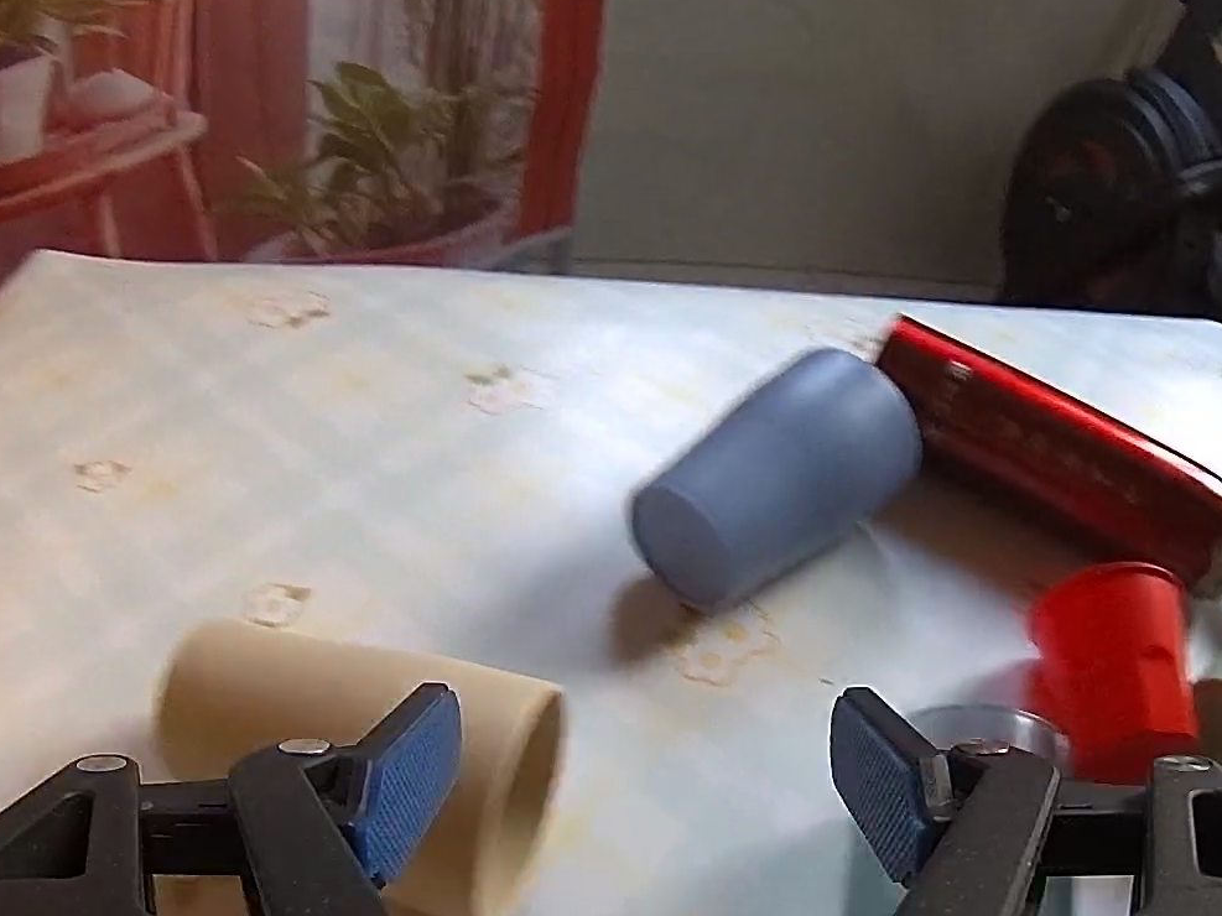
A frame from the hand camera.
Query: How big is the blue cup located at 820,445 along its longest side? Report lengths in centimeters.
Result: 11.7 cm
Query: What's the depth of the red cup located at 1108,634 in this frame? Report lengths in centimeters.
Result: 29.8 cm
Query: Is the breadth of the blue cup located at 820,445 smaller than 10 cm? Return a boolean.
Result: true
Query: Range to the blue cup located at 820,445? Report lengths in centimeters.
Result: 33.4 cm
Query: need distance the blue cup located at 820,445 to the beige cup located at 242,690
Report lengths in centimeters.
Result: 21.4 cm
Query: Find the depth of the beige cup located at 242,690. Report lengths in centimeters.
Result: 22.1 cm
